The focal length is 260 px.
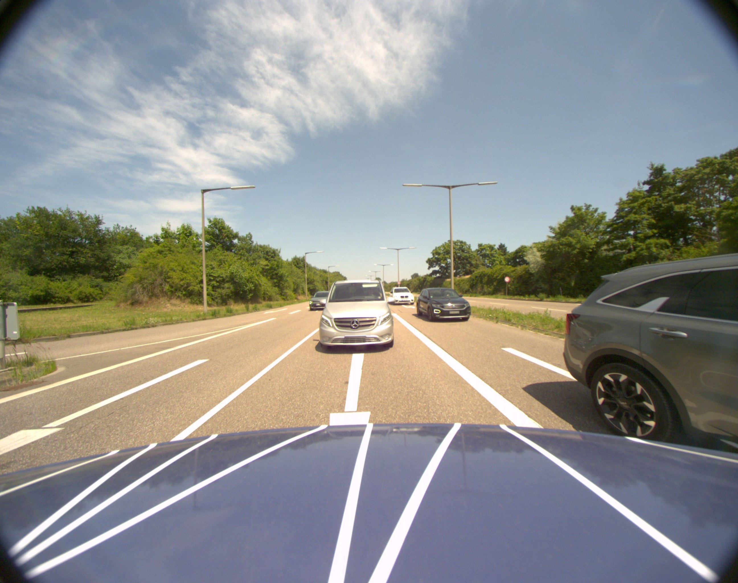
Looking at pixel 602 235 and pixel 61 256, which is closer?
pixel 602 235

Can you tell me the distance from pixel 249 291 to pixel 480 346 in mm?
26493

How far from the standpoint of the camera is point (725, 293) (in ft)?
6.19

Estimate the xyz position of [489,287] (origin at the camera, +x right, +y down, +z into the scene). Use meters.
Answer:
(18.57, -1.05, 40.32)

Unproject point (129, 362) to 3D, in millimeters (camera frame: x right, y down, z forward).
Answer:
(-6233, 1768, 6705)

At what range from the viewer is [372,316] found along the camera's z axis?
6247mm

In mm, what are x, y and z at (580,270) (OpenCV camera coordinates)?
(19857, -2303, 24561)

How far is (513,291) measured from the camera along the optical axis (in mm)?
31984

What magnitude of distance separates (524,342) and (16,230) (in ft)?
221

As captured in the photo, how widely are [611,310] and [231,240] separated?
3607 cm

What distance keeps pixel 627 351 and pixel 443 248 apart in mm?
63687

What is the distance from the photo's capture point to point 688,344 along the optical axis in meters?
2.03

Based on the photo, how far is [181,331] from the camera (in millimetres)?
12183

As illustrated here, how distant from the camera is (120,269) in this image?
133ft

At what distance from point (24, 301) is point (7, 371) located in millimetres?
36886

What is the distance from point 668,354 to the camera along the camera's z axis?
207 centimetres

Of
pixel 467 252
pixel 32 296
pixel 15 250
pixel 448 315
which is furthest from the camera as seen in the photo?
pixel 467 252

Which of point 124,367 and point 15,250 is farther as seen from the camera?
point 15,250

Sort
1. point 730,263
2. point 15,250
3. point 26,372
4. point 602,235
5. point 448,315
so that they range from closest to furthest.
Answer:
point 26,372, point 448,315, point 730,263, point 602,235, point 15,250

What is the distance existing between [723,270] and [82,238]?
215 feet

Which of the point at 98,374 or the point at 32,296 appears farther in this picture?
the point at 32,296

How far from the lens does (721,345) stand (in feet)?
6.08

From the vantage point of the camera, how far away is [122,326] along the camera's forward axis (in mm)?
12545
